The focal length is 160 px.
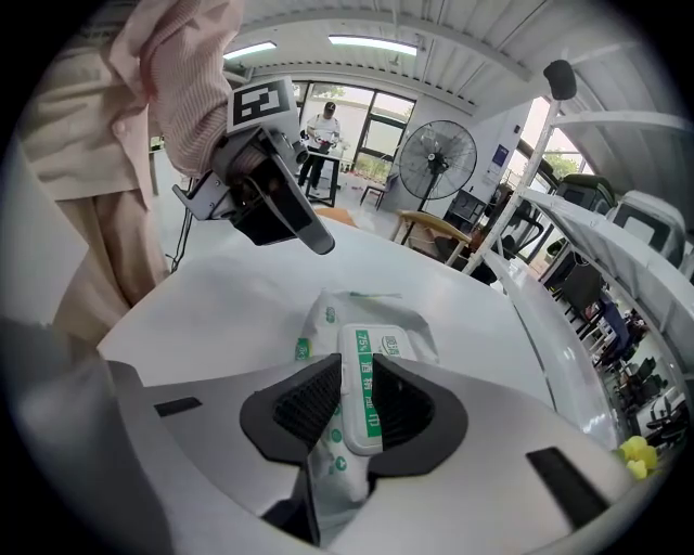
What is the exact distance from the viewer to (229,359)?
11.4cm

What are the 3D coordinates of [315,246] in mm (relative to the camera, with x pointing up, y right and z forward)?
(31, -40, 162)

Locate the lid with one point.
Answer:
[368,374]

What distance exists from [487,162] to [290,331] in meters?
4.49

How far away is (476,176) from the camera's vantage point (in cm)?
270.2

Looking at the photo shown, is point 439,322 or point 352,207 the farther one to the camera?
point 352,207

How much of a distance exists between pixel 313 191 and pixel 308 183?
0.42m

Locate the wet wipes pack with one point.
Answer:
(322, 315)

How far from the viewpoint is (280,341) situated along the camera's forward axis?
5.66 inches

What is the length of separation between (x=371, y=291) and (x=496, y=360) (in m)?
0.23

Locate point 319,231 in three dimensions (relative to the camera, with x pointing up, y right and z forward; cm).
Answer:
(4.5, -3.4, 15.4)

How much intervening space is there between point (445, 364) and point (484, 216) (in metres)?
4.30

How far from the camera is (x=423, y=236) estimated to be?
2247 millimetres

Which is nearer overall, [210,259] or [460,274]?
[210,259]

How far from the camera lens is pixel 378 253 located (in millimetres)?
333

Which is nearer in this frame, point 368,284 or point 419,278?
point 368,284

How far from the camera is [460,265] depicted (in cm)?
113.4

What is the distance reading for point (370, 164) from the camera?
322.1cm

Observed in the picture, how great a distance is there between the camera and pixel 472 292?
1.095ft
